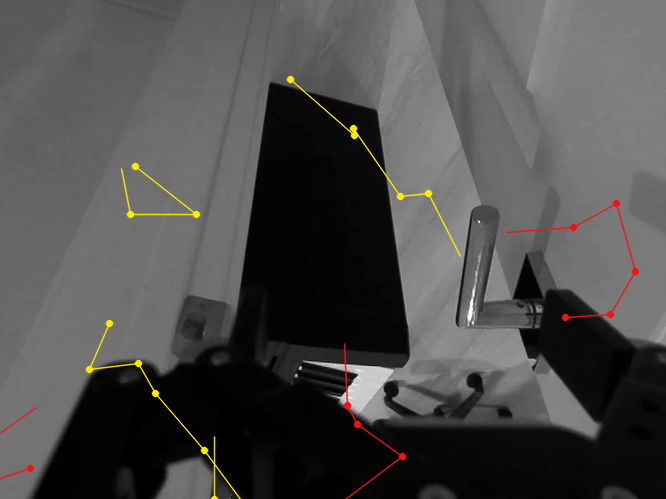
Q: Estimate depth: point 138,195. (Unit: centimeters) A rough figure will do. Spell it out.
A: Forty-eight centimetres.
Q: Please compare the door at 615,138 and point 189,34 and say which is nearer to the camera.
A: The door at 615,138.
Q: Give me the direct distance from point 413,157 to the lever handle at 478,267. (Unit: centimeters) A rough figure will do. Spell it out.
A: One hundred thirteen centimetres.
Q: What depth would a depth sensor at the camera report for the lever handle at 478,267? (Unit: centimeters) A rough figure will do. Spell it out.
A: Thirty-eight centimetres.
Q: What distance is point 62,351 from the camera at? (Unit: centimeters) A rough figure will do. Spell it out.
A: Thirty-six centimetres.
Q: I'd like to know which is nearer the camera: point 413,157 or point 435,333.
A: Point 413,157.
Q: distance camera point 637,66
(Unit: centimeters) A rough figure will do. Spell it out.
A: Thirty-one centimetres.
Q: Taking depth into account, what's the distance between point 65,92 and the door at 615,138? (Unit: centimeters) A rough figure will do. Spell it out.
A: Seventy-four centimetres.
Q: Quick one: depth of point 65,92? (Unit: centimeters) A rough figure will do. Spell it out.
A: Seventy-five centimetres.
